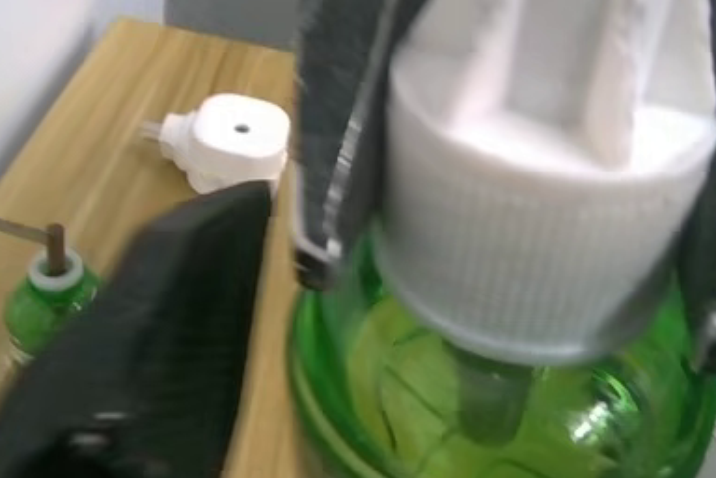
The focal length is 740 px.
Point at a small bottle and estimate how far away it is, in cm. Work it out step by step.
Position in the image: (41, 301)
Edge pixels: (10, 332), (81, 260)
Apparent size = sqrt((81 - 10)**2 + (332 - 260)**2) = 101 px
True size ~ 4.4 cm
Depth = focal length * true size / apparent size = 740 * 4.4 / 101 = 32.2 cm
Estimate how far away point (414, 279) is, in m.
0.069
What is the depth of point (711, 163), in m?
0.065
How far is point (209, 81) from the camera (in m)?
0.526
